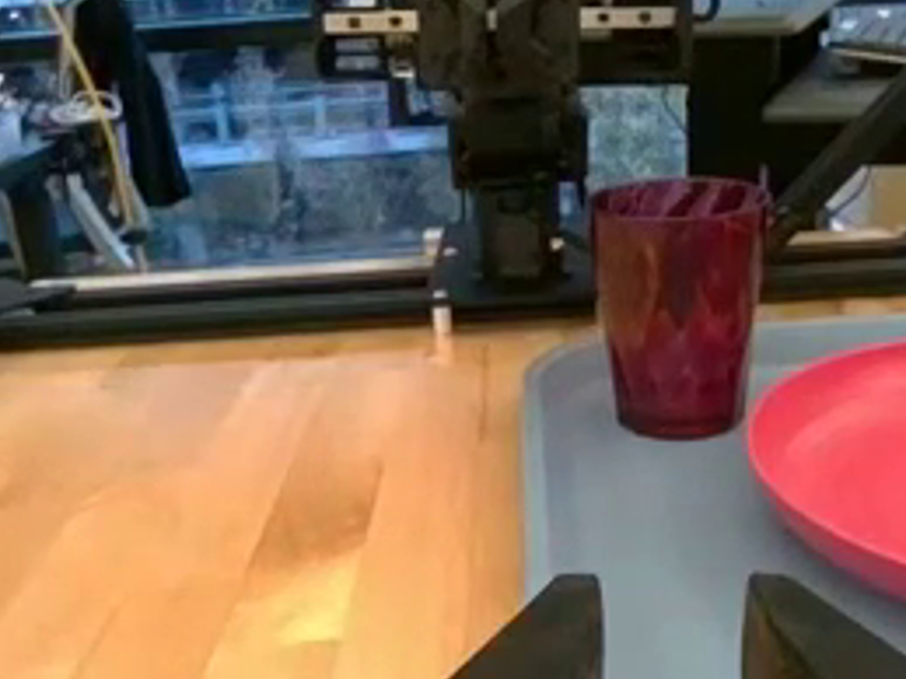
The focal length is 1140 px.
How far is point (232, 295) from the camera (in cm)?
80.4
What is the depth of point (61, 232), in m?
2.626
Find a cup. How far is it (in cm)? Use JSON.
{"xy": [673, 225], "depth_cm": 51.6}
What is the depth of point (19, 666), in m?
0.418
